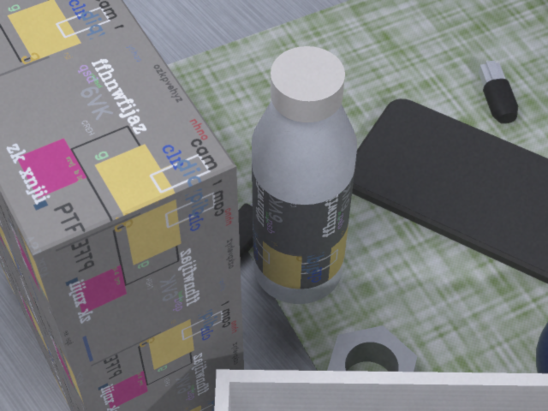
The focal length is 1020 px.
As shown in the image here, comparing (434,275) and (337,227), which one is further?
(434,275)

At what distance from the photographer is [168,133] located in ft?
0.976

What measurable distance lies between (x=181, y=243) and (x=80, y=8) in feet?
0.278

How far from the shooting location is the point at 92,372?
33.7 cm

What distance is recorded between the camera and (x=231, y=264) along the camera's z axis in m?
0.331

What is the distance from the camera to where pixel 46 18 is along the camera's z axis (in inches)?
12.78

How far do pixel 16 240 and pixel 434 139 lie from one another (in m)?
0.310

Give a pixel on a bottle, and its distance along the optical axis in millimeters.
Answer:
[302, 178], 431 millimeters

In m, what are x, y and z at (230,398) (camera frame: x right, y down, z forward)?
(-0.016, 0.070, 0.370)

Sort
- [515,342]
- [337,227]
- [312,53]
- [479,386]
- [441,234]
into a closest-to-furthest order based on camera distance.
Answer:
[479,386], [312,53], [337,227], [515,342], [441,234]

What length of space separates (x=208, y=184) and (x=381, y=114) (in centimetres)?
30.3

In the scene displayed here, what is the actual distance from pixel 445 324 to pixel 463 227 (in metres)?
0.056

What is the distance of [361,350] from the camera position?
48.6cm

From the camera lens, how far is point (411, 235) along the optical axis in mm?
540

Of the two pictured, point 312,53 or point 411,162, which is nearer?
point 312,53

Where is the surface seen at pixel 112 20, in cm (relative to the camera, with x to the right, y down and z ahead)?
(-5.1, -5.9, 32.4)

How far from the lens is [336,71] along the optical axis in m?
0.411

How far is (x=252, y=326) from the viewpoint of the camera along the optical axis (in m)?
0.509
